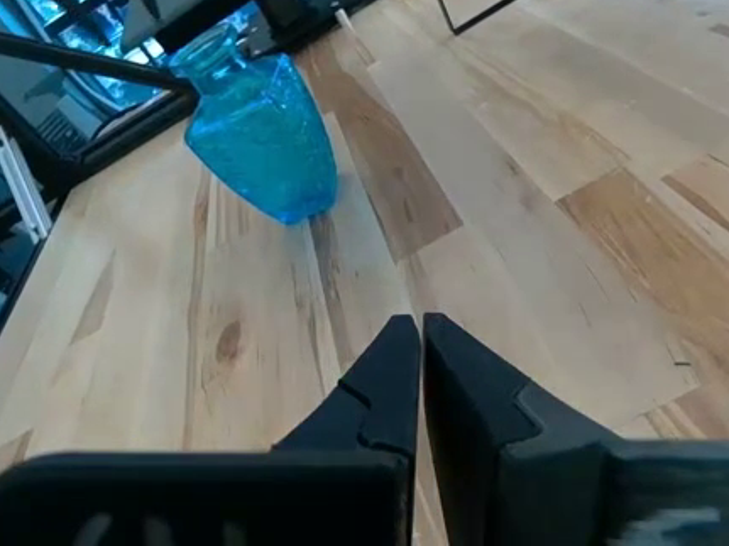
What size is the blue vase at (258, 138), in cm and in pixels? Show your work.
True span ≈ 13.0 cm
Opposite edges: (206, 33), (300, 221)
Span in the image = √((300 − 206)² + (221 − 33)²) = 210 px
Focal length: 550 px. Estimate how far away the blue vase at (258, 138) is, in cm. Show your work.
Distance = focal length × true span ÷ span in the image = 550 × 13.0 ÷ 210 = 34.0 cm
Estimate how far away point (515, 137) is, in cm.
33.4
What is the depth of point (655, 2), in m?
0.364
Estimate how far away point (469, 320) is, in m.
0.252
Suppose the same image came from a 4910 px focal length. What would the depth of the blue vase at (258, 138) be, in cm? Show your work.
Distance = focal length × true span ÷ span in the image = 4910 × 13.0 ÷ 210 = 304.0 cm
